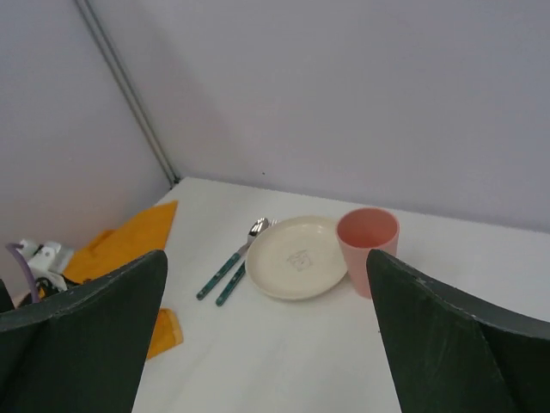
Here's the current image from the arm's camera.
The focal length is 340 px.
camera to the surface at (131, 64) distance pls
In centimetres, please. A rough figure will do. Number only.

81

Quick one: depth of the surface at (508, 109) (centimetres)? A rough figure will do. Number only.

47

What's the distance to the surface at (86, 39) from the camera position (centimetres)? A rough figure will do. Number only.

76

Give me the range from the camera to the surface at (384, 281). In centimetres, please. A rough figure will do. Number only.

13

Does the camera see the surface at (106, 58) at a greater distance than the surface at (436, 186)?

Yes.

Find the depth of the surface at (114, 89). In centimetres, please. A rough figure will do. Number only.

84

